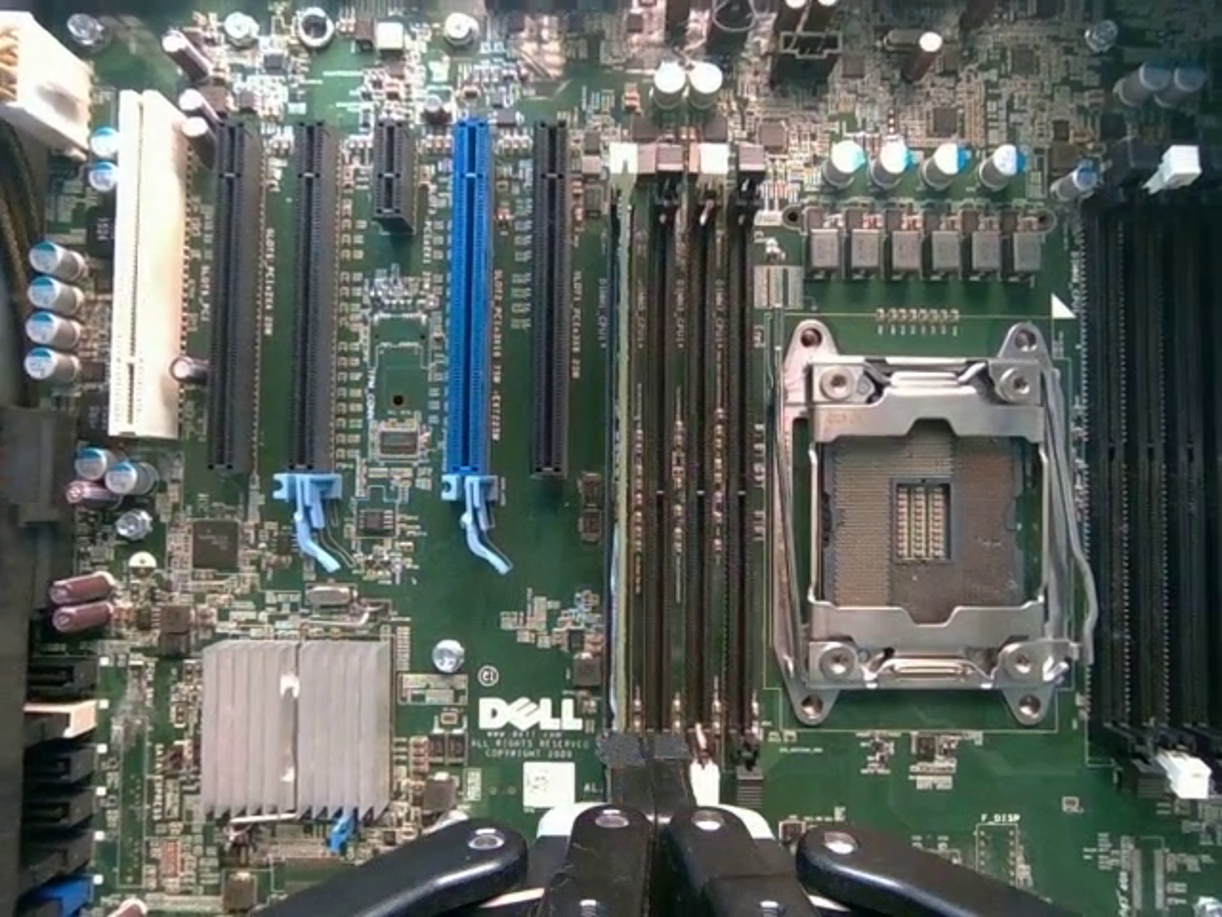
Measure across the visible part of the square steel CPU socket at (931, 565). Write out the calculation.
Real size ≈ 8.3 cm
Opposite edges: (930, 687), (933, 361)
Size in the image = √((933 - 930)² + (687 - 361)²) = 326 px
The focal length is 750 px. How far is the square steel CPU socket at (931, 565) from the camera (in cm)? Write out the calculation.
Distance = focal length × real size / size in the image = 750 × 8.3 / 326 = 19.1 cm
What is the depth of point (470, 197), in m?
0.190
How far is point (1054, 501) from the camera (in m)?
0.192
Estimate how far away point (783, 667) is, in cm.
19.1
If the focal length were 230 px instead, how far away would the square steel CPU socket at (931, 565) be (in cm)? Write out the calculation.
Distance = focal length × real size / size in the image = 230 × 8.3 / 326 = 5.9 cm
